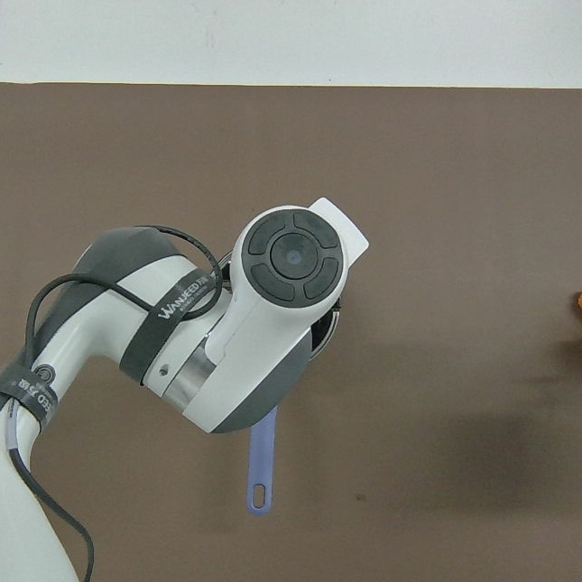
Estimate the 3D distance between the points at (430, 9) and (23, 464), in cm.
91.7
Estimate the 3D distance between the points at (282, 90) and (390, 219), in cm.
25.6
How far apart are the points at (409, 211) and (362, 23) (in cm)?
31.2
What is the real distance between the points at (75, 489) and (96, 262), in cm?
50.7
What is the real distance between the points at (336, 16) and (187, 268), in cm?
68.3
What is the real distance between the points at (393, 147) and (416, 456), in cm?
45.2
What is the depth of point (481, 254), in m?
0.896
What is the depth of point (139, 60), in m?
0.936
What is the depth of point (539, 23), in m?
0.959
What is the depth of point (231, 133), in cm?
92.2
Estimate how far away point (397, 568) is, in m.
0.843
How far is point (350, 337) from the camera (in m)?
0.885
